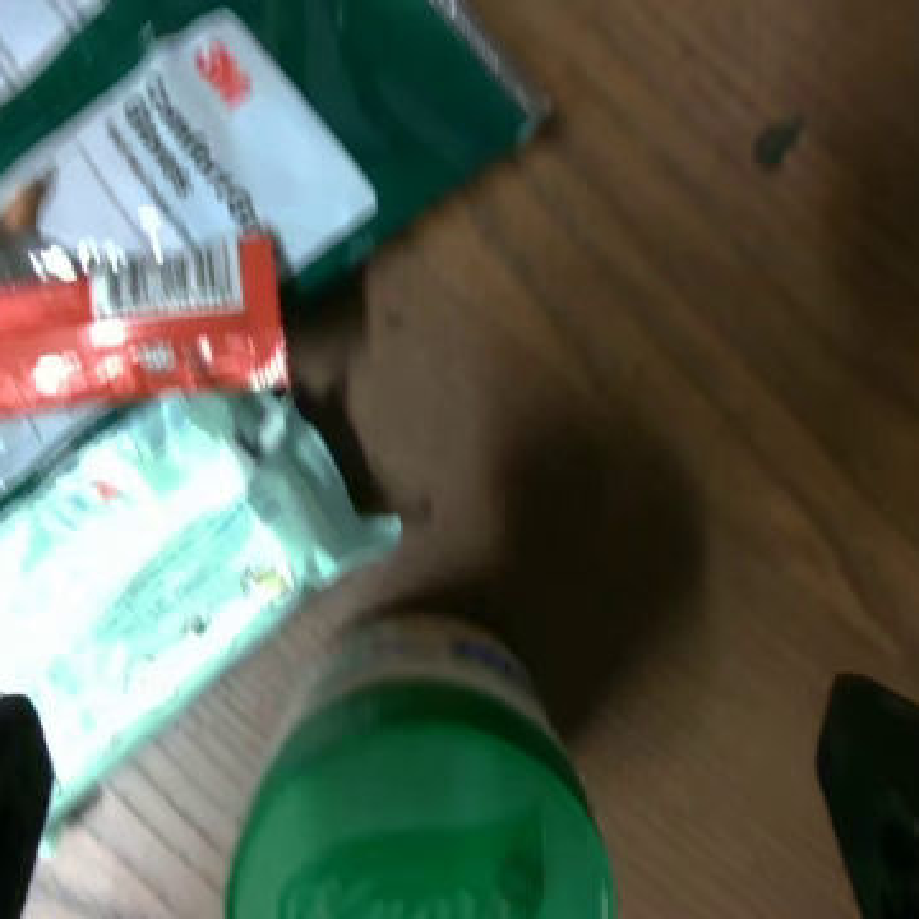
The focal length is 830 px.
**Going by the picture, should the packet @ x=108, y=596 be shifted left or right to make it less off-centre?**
Right

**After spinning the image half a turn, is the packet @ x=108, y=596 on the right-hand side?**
Yes

